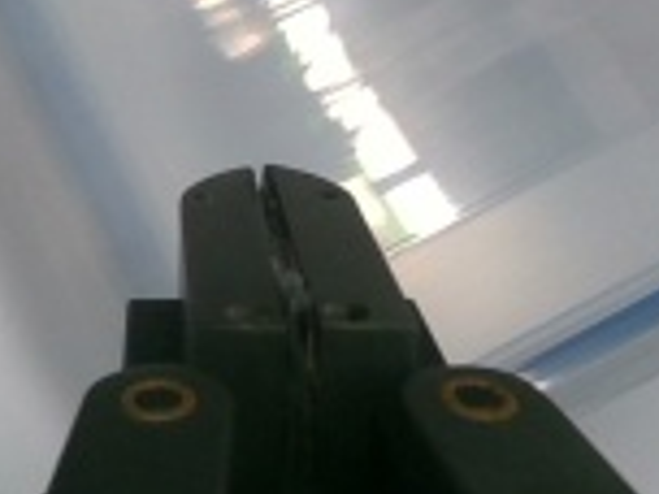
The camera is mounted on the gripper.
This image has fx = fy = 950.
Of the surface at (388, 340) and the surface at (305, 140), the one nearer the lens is the surface at (388, 340).
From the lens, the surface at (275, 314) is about 8.3 centimetres away.
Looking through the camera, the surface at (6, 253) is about 19.9 centimetres away.
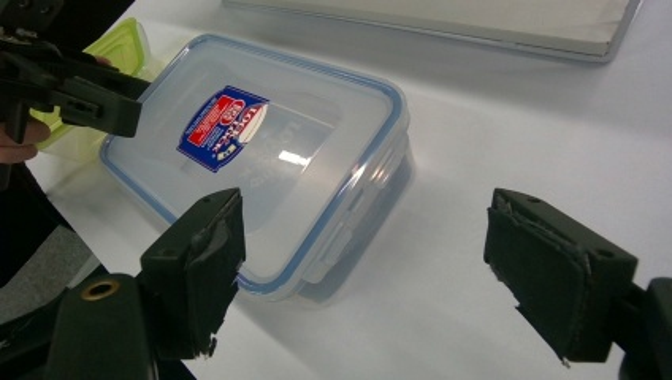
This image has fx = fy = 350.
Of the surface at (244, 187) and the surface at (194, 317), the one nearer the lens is the surface at (194, 317).
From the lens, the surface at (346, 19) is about 31.6 centimetres away.
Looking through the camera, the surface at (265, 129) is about 18.5 centimetres away.
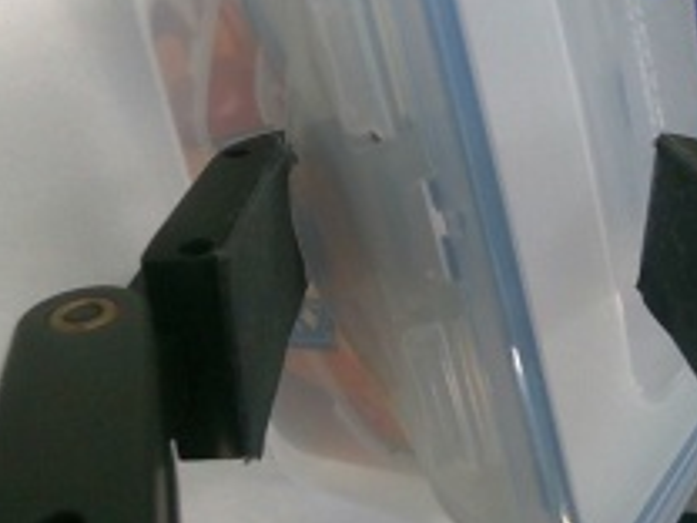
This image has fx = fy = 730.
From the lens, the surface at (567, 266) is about 8.9 centimetres away.
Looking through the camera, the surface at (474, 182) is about 7.4 centimetres away.
